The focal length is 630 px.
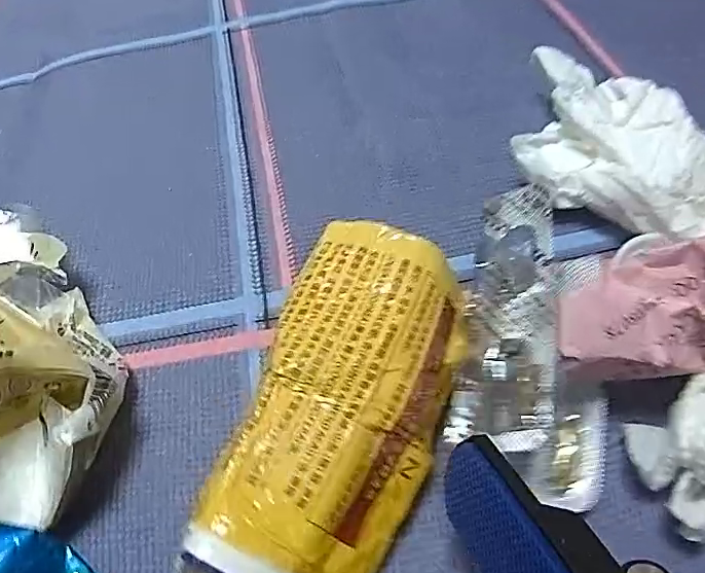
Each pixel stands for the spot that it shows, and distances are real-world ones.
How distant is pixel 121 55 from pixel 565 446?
243mm

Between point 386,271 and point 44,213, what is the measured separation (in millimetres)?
130

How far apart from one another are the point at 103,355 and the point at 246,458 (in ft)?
0.185

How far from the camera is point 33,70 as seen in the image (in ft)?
0.865

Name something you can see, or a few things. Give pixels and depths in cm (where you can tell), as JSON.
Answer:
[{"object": "cream wrapper", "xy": [14, 367], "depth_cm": 12.5}, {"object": "yellow wrapper", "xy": [343, 429], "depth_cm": 12.2}, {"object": "clear blister pack", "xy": [518, 357]}, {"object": "blue checked tablecloth", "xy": [395, 48], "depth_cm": 24.8}]

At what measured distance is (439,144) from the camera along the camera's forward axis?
0.210 m

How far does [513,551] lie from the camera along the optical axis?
0.298 ft

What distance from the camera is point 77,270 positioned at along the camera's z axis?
0.601ft

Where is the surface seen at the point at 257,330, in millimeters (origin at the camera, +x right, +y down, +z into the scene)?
(-25, 12, 168)

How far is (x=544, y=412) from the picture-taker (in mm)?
125

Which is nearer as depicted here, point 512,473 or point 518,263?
point 512,473

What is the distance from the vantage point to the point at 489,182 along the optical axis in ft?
0.651

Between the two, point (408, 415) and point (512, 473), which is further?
point (408, 415)

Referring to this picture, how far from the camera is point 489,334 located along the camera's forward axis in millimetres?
137

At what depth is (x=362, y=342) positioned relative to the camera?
0.427 feet

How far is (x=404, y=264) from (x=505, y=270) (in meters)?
0.025

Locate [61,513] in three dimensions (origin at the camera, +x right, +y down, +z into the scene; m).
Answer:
(-0.061, 0.051, 0.122)

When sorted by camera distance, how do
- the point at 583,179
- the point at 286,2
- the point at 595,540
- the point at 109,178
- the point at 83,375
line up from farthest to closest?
the point at 286,2 → the point at 109,178 → the point at 583,179 → the point at 83,375 → the point at 595,540
